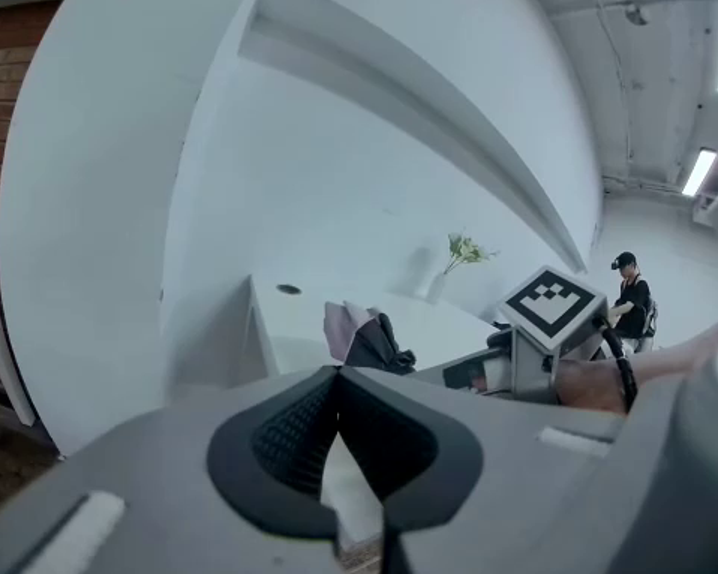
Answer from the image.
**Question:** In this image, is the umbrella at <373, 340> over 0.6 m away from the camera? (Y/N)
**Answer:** N.

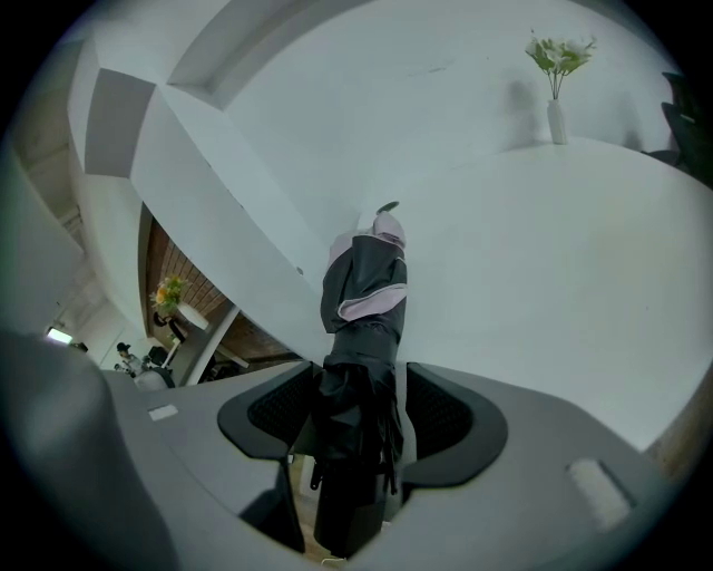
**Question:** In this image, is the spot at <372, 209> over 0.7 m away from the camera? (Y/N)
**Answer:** N.

